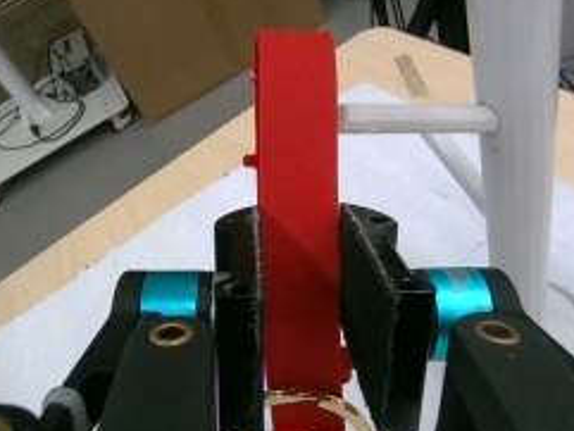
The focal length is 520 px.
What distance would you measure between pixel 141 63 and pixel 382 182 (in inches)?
59.66

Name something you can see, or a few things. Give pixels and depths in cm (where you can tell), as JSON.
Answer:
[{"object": "gold ring", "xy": [315, 427]}, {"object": "upright post", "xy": [518, 115], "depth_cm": 13.8}, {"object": "red strap", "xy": [296, 175], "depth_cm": 10.6}, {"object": "thin side peg", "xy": [415, 117], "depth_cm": 13.4}]

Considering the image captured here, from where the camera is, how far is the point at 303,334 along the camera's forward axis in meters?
0.108

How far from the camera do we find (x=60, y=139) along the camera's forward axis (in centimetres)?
176.7

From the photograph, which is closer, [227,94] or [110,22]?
[110,22]

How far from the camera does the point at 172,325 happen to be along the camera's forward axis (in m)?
0.069

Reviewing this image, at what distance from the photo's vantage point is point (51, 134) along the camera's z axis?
1.820 m

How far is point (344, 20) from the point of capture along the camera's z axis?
1870 mm

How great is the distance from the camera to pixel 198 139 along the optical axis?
1.636 m

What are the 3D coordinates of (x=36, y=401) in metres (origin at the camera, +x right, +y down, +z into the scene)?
(-0.155, 0.115, 0.304)

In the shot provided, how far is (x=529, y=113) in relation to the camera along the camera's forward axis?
0.137 meters

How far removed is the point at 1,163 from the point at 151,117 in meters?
0.591

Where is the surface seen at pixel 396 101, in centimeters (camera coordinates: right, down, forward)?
(7.8, -8.2, 38.2)

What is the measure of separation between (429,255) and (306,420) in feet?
0.626

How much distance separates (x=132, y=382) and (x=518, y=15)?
11.1cm

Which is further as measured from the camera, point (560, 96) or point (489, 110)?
point (560, 96)

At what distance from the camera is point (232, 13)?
169.0 centimetres

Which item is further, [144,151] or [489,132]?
[144,151]
